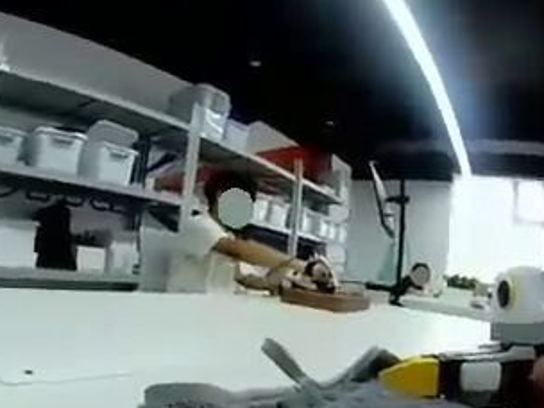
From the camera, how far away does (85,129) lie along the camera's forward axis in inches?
103.03

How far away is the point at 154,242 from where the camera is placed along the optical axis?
1832mm

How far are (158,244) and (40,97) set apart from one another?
4.410 ft

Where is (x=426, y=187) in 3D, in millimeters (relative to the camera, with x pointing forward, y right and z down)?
(5459, 2386, -348)

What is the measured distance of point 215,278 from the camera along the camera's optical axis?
1.61 metres

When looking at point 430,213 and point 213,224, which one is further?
point 430,213

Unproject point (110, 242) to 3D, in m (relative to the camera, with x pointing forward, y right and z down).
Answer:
(2.615, -1.196, 0.268)

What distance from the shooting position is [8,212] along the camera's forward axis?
223.9cm

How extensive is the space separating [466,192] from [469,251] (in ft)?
2.81

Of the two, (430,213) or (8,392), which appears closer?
(8,392)

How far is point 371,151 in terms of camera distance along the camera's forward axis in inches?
218.71

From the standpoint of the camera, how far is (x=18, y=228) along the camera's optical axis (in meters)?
1.99

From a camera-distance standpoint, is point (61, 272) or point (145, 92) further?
point (145, 92)

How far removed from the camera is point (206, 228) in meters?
1.70

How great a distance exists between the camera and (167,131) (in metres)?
2.87

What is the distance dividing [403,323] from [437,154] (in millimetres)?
4771

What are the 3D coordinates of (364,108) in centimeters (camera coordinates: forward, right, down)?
(436.5, 113.9, -115.7)

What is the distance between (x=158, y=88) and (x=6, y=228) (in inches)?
77.04

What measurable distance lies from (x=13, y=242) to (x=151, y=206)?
1.27 m

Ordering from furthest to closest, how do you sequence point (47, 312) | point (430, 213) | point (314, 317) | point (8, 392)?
point (430, 213), point (314, 317), point (47, 312), point (8, 392)

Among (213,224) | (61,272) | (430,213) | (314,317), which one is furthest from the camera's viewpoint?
(430,213)

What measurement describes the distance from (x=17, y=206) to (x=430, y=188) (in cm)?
528.4

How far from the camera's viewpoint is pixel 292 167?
186.11 inches
